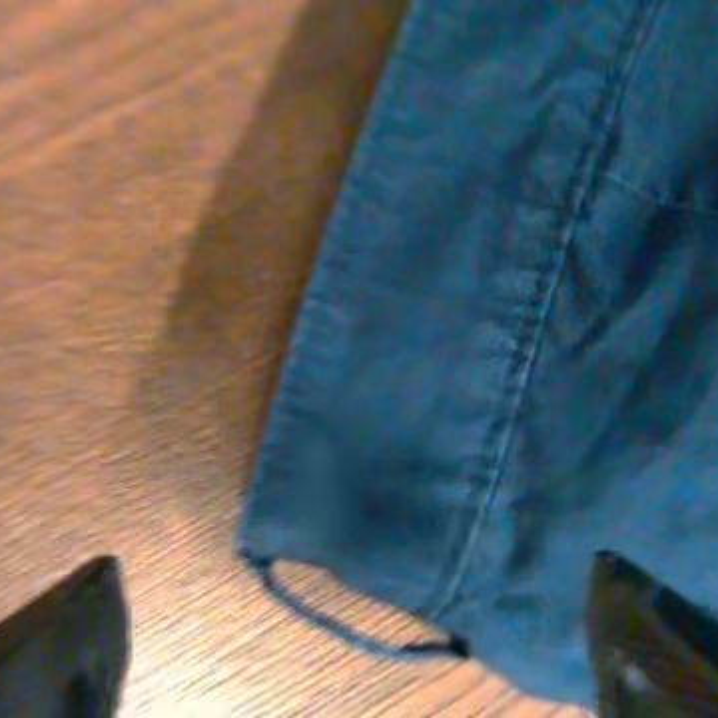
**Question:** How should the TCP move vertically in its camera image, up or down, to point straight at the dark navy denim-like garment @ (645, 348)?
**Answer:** up

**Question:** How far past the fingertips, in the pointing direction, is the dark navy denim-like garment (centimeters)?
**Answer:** 5.9cm

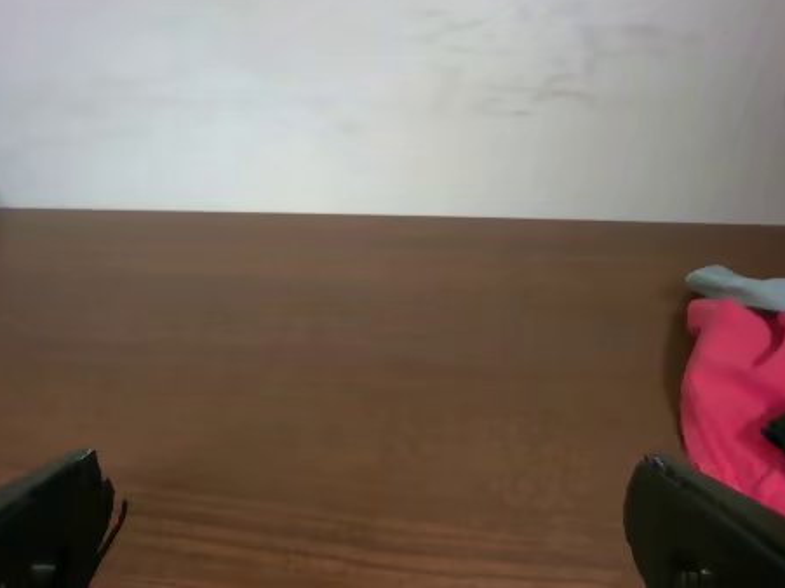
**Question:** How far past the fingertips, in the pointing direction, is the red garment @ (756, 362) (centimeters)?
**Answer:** 21.8cm

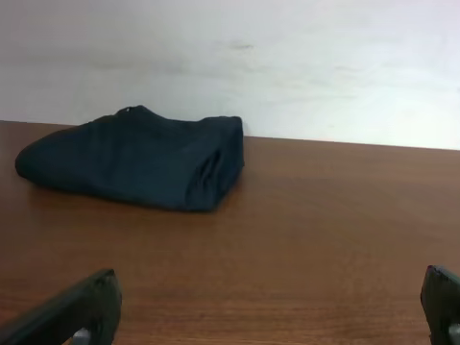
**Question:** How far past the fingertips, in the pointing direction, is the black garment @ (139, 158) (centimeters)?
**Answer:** 31.8cm

